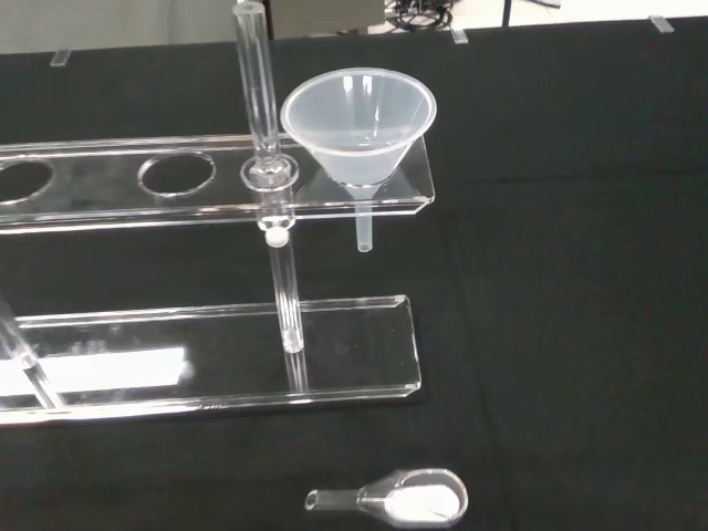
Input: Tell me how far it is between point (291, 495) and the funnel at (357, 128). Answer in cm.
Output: 25.1
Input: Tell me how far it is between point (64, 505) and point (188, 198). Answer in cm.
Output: 23.4
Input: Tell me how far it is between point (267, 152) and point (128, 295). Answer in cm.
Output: 26.1
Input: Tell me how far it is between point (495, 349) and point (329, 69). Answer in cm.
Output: 47.7
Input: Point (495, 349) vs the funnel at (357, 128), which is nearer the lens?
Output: funnel at (357, 128)
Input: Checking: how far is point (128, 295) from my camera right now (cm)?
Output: 59.6
